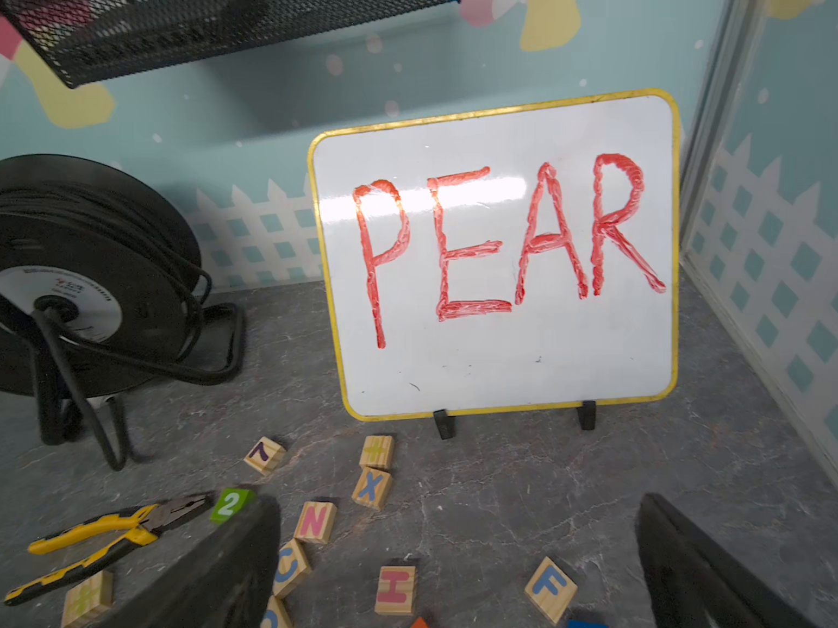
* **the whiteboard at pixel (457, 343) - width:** 35.3 cm.
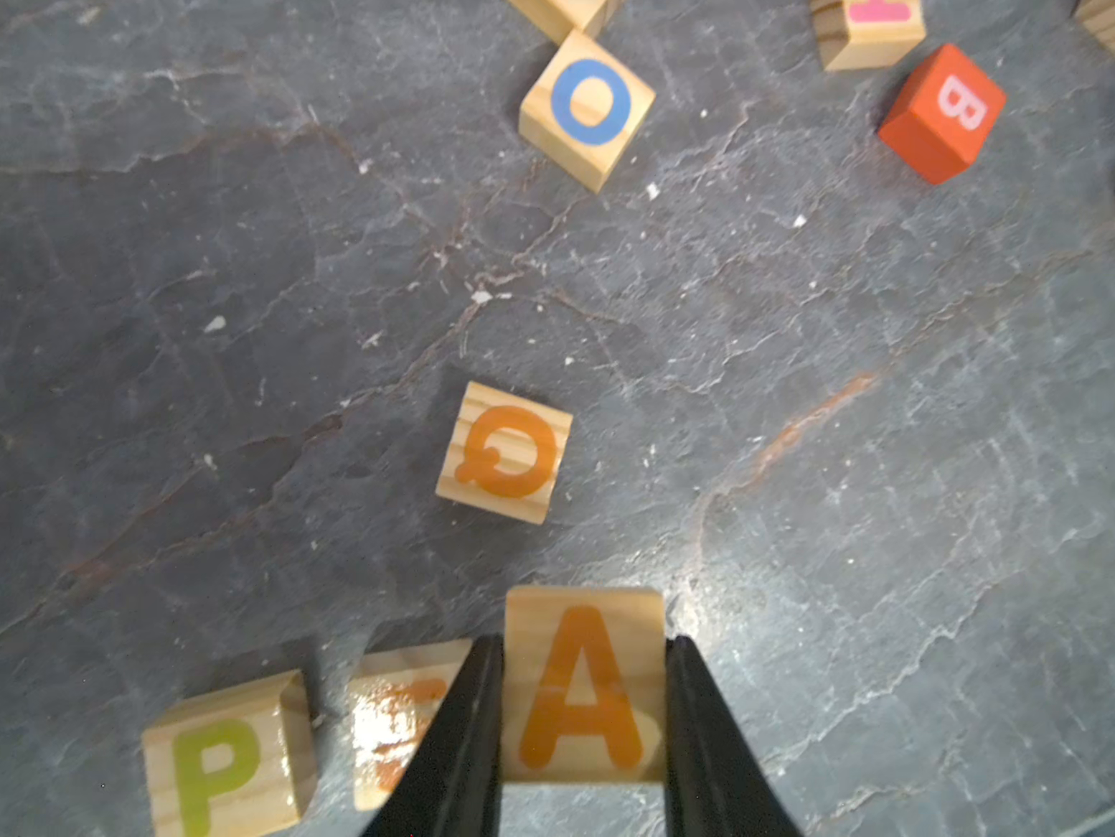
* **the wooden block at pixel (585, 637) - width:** 2.8 cm.
